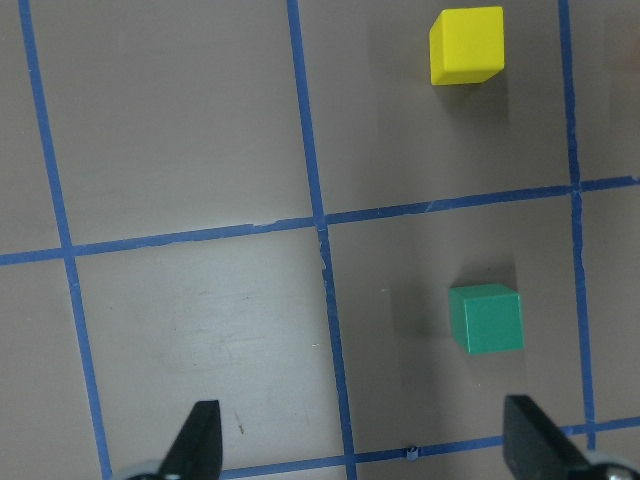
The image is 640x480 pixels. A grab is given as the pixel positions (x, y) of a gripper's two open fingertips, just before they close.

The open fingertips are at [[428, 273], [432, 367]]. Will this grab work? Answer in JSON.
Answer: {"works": false, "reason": "misses"}

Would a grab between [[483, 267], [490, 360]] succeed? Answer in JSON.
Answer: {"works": true}

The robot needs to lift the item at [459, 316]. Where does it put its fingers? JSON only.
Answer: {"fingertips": [[451, 351], [515, 280]]}

